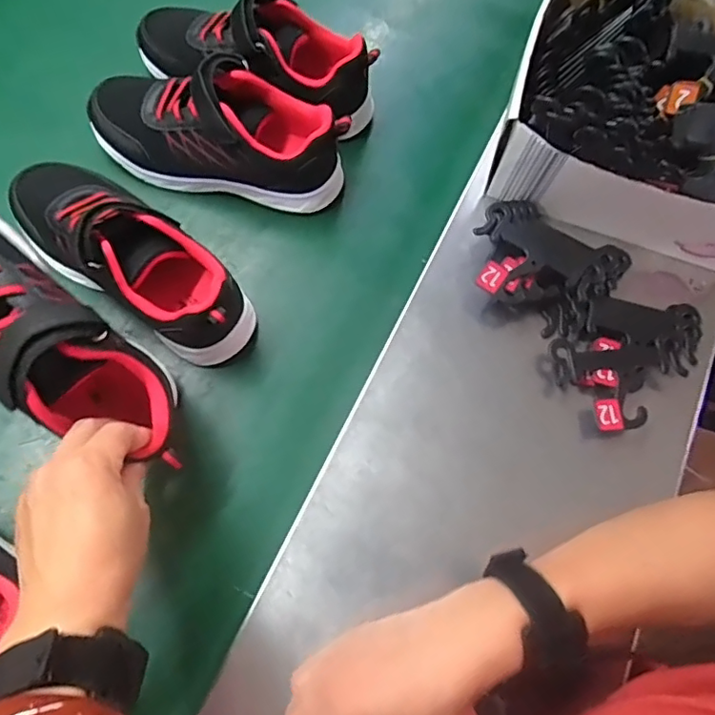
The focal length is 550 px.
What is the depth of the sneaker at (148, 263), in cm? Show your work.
Edge pixels: (14, 178), (250, 342)
Real span across the line of sight ≈ 22.3 cm
Apparent span = √((250 − 14)² + (342 − 178)²) = 287 px
Distance from the camera = focal length × real span / apparent span = 550 × 22.3 / 287 = 42.7 cm
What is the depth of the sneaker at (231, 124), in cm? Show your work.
Edge pixels: (86, 109), (341, 158)
Real span across the line of sight ≈ 22.2 cm
Apparent span = √((341 − 86)² + (158 − 109)²) = 260 px
Distance from the camera = focal length × real span / apparent span = 550 × 22.2 / 260 = 47.0 cm
